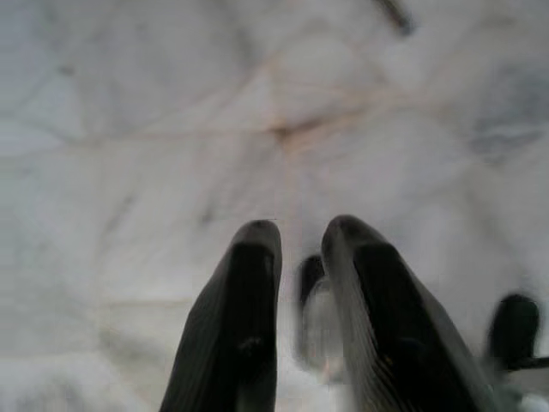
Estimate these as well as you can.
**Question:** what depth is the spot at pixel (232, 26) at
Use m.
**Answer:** Approximately 0.765 m.

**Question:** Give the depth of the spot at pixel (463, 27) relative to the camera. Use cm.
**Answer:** Approximately 79.0 cm.

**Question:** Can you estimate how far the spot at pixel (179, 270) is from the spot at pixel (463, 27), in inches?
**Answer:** Approximately 32.1 in.

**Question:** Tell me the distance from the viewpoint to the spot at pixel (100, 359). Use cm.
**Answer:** Approximately 61.2 cm.

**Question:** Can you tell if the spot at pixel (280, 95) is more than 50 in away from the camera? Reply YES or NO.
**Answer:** NO.

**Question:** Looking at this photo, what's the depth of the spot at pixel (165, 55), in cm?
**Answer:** Approximately 76.5 cm.

